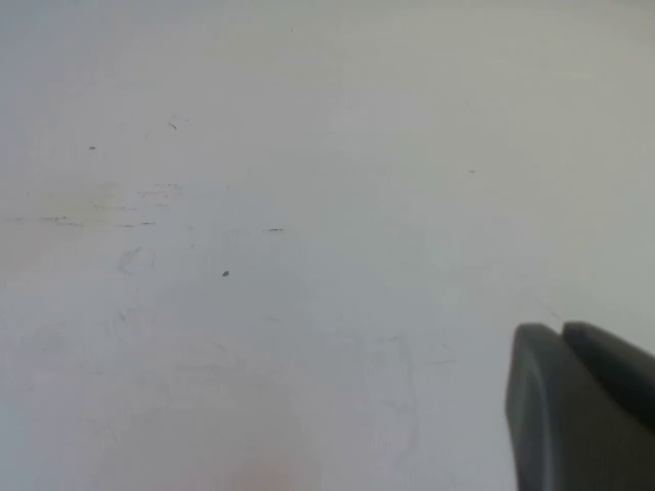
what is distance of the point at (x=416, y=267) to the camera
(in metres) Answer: about 0.353 metres
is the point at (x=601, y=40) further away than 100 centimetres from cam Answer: nope
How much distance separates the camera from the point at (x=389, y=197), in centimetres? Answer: about 40.5 centimetres
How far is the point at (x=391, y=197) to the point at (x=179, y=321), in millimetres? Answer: about 162 millimetres
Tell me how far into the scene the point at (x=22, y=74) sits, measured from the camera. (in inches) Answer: about 21.0 inches
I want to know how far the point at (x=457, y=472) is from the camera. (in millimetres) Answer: about 246 millimetres
